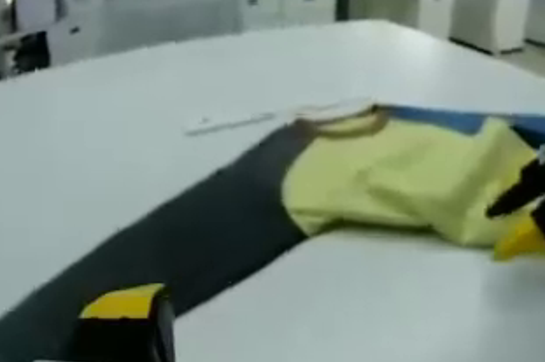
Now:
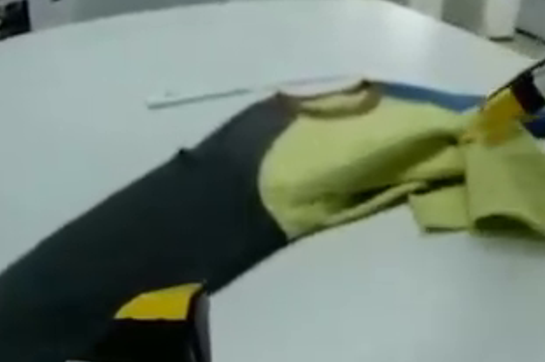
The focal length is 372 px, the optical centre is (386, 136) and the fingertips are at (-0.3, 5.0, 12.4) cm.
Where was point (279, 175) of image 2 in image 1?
[301, 191]
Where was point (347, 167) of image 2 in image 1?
[363, 183]
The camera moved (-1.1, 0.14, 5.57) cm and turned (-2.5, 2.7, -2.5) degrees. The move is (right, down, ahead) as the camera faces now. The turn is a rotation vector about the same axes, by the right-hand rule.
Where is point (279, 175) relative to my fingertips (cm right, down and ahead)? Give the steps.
In image 1: (301, 191)
Lens distortion: small
With the camera's turn undone = (301, 191) rotated by (2.5, -2.7, 2.5) degrees = (281, 171)
Parallax in y = 171 − 175 = -4 px, too small to triangulate
Depth ≈ 30.0 cm
Right of the camera ≈ -8.9 cm
Down from the camera ≈ 3.3 cm
Offset = (right, down, depth) − fingertips = (-8.9, 3.3, 30.0) − (-0.3, 5.0, 12.4) = (-8.6, -1.7, 17.6) cm
Between the fingers? no
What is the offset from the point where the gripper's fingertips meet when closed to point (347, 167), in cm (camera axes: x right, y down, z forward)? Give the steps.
In image 1: (363, 183)
Lens distortion: small
With the camera's turn undone = (363, 183) rotated by (2.5, -2.7, 2.5) degrees = (344, 165)
Parallax in x = 344 − 347 = -3 px, too small to triangulate
Depth ≈ 28.6 cm
Right of the camera = (x − centre x) × depth ÷ focal length = (347 − 386) × 28.6 ÷ 372 = -3.0 cm
Down from the camera = (y − centre y) × depth ÷ focal length = (167 − 136) × 28.6 ÷ 372 = 2.4 cm
Offset = (right, down, depth) − fingertips = (-3.0, 2.4, 28.6) − (-0.3, 5.0, 12.4) = (-2.7, -2.6, 16.2) cm
Between the fingers? no
